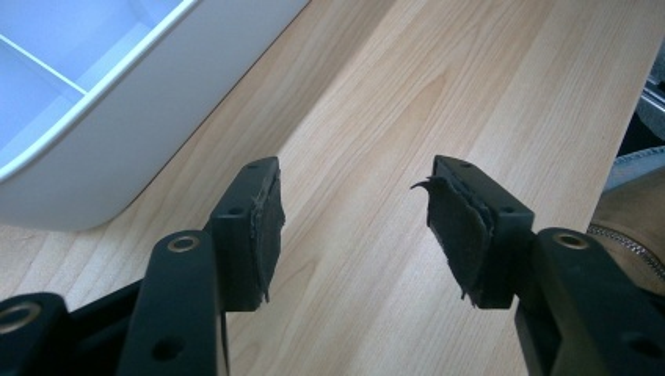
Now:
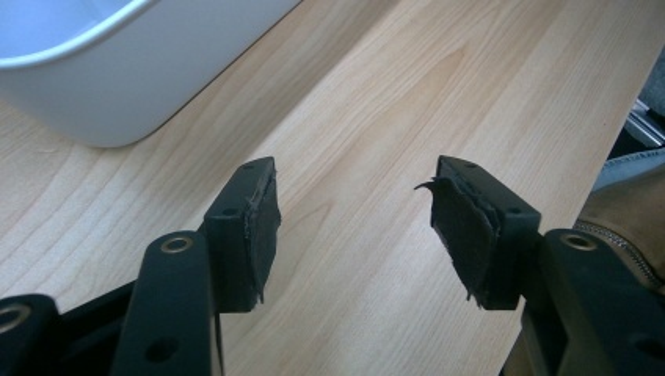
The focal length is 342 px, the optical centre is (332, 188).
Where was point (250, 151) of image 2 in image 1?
hidden
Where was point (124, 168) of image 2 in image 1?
[101, 247]
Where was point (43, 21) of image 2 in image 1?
[9, 103]
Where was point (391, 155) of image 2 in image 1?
[376, 200]
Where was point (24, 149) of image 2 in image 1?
out of view
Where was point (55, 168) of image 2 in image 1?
[32, 255]
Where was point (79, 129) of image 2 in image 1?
[43, 225]
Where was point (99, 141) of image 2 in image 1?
[70, 229]
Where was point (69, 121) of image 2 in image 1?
[30, 222]
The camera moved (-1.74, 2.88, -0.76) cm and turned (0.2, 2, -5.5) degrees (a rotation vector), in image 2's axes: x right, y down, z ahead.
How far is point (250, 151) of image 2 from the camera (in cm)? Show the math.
Same point in image 1: hidden, so can't triangulate
Depth by eye ≈ 18.5 cm
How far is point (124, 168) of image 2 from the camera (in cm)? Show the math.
Same point in image 1: (101, 247)
Lens distortion: small
With the camera's turn undone = (101, 247) rotated by (-0.2, -2, 5.5) degrees = (78, 226)
Parallax in y = 226 - 168 = 58 px
Pixels from centre = 226 - 188 = 38 px
Depth = (focal length * move down - pixels from centre * move ahead) / parallax = (342 * 2.88 - 38 * (-0.76)) / 58 = (984.96 - (-28.88)) / 58 = 1013.84 / 58 = 17.5 cm
